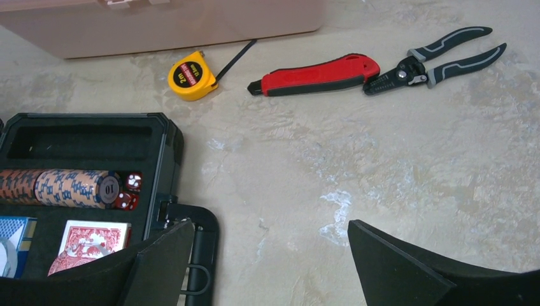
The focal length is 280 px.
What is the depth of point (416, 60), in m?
0.336
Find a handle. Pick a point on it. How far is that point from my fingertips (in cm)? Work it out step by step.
Where the fingertips would meet: at (270, 224), depth ≈ 14.6 cm
Handle: at (465, 34), depth ≈ 33.9 cm
Forward = object depth − fingertip depth = 33.9 − 14.6 = 19.3 cm
Right of the fingertips ≈ 23.9 cm
Down from the fingertips ≈ -18.7 cm
Straight-line distance = √(forward² + right² + down²) = √(19.3² + 23.9² + (-18.7)²) = 36.0 cm
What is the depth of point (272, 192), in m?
0.318
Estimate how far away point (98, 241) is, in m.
0.262
